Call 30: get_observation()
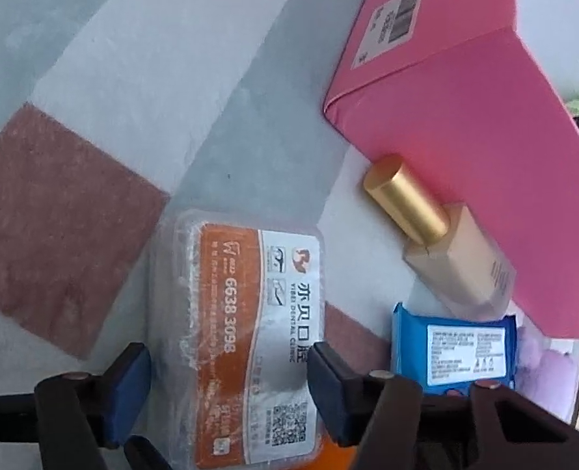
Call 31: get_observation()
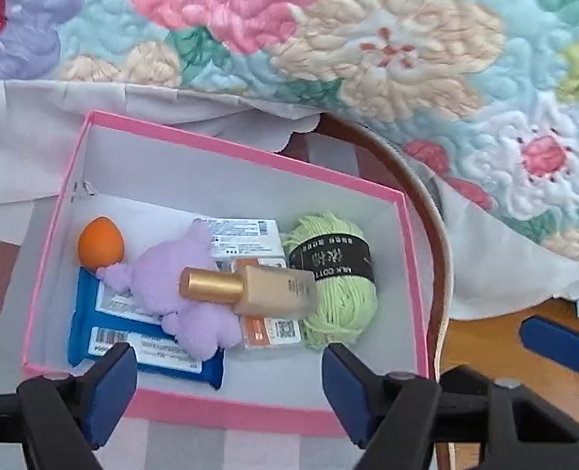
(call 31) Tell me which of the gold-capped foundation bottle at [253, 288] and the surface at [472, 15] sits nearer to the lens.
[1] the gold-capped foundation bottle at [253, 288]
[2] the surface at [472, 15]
[2] the surface at [472, 15]
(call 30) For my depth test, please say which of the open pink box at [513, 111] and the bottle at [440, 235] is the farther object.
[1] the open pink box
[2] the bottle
[2] the bottle
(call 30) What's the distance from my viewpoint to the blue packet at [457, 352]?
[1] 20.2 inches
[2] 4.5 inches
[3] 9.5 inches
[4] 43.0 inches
[3] 9.5 inches
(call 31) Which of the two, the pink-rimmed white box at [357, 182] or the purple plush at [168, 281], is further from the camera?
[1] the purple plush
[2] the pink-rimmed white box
[2] the pink-rimmed white box
